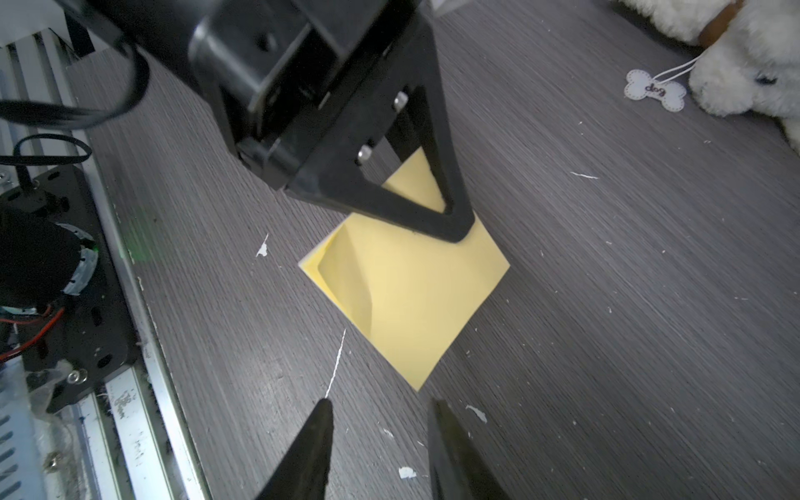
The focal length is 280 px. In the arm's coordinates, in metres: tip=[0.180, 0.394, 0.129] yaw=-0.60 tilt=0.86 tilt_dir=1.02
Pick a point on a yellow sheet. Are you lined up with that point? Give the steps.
Yellow sheet: pixel (409, 285)
Going straight down, the gripper lands at: (394, 394)
Offset right in the picture: about 0.009 m
Offset up in the picture: about 0.044 m
Picture right, in the arm's axes = (cos(yaw), sin(yaw)) = (cos(-0.60), sin(-0.60)) = (0.825, -0.565)
Picture up, in the arm's axes = (-sin(yaw), cos(yaw)) = (0.565, 0.825)
Move = offset right * picture right + offset up * picture up = 0.009 * (0.825, -0.565) + 0.044 * (0.565, 0.825) = (0.032, 0.031) m
Goal = tip + move = (0.180, 0.394) + (0.032, 0.031) = (0.212, 0.425) m
Distance to move = sqrt(0.032^2 + 0.031^2) = 0.045 m
Lined up (within 0.02 m)? 0.045 >= 0.02, so no
